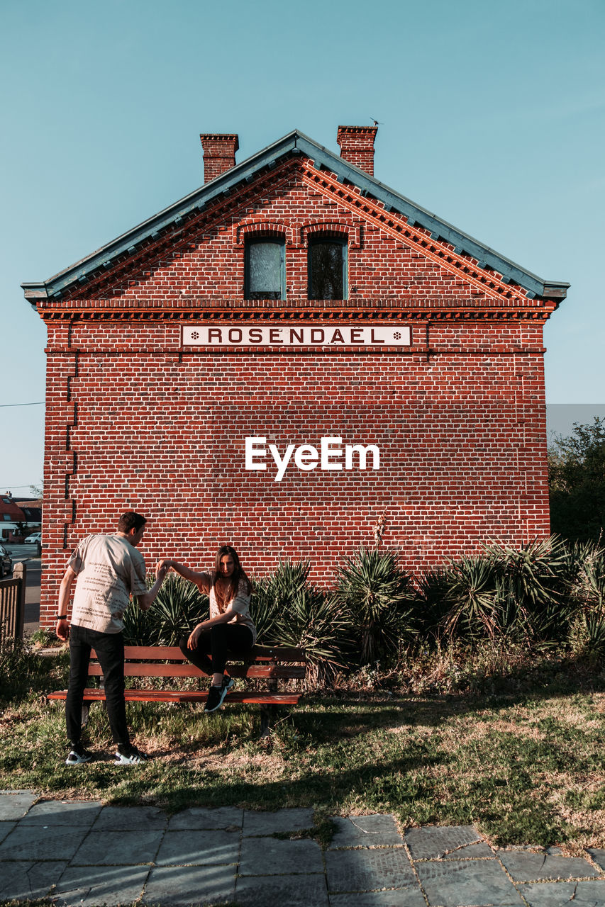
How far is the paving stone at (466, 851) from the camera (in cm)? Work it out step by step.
Opposite edges: (445, 855), (492, 851)
Actual size ≈ 28.0 cm
Size in pixels = √((492 - 445)² + (855 - 851)²) = 47 px
Focal length ≈ 680 px
Depth = focal length × actual size / size in pixels = 680 × 28.0 / 47 = 405.1 cm
